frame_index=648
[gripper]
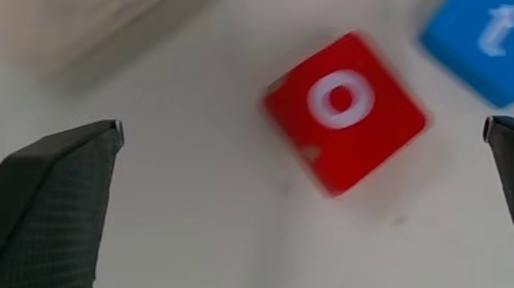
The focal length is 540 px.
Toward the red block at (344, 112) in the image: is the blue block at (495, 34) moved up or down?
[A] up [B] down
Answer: B
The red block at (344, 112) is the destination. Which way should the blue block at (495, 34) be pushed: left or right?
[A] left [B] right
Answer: A
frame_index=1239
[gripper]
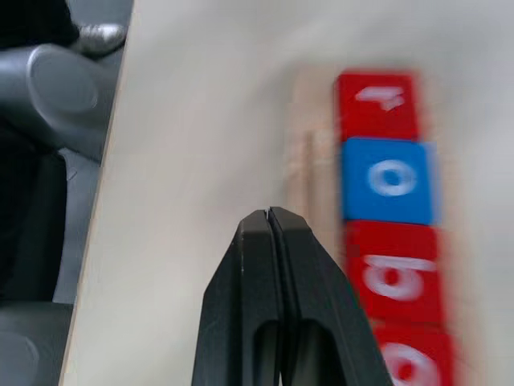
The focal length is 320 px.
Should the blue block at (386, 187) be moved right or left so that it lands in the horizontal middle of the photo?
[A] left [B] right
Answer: A
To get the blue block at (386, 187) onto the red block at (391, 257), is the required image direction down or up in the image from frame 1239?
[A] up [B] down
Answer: B
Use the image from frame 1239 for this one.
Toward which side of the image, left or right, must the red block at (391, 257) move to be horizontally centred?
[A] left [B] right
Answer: A
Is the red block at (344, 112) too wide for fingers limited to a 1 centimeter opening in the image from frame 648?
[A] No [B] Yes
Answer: B
